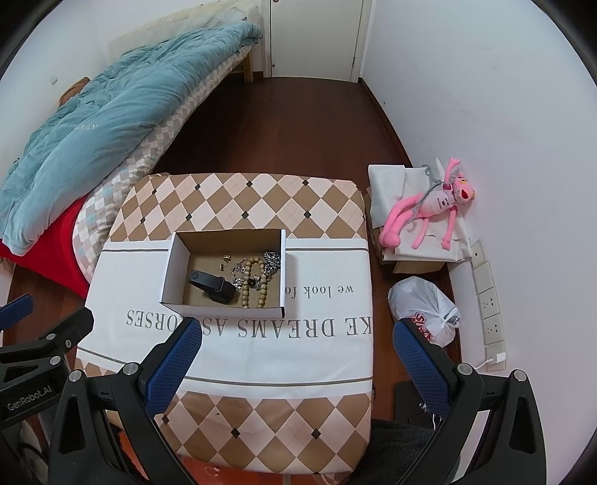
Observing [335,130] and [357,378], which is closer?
[357,378]

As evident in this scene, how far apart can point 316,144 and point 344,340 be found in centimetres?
121.6

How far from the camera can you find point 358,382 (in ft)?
1.012

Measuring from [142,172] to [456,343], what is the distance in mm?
1240

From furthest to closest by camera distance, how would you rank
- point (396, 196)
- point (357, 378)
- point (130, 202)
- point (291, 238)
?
point (396, 196) > point (130, 202) > point (291, 238) > point (357, 378)

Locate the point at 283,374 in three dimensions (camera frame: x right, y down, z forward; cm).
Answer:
(-2.0, 18.2, 31.2)

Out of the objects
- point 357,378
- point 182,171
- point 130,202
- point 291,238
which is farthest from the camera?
point 182,171

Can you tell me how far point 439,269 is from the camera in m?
0.800

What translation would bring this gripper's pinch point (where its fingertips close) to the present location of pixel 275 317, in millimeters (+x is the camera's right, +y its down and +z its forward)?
(-33, 61, 212)

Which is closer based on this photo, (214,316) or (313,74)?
(214,316)

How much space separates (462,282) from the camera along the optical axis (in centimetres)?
70.0

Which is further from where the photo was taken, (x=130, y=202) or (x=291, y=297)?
(x=130, y=202)

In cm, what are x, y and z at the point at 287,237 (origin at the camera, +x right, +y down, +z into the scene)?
(-1.7, -2.9, 42.1)

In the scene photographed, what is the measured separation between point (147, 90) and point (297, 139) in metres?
0.942

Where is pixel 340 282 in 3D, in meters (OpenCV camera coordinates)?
(0.074, 0.048, 0.385)

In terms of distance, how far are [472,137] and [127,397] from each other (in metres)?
0.984

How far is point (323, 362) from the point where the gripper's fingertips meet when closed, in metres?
0.237

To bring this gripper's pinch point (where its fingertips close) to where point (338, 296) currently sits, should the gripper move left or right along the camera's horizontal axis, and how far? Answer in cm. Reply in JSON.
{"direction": "right", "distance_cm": 6.9}

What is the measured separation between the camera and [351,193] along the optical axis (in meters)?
0.479

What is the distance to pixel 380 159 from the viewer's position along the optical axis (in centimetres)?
123.9

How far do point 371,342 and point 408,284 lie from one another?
0.512 meters

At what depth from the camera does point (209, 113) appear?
142.9cm

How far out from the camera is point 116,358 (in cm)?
29.4

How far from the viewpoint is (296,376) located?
0.311m

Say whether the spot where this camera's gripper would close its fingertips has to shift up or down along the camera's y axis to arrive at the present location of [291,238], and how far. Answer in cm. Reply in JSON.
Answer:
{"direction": "up", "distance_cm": 6.4}

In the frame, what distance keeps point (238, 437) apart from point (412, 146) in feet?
4.557

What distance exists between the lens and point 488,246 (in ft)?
1.850
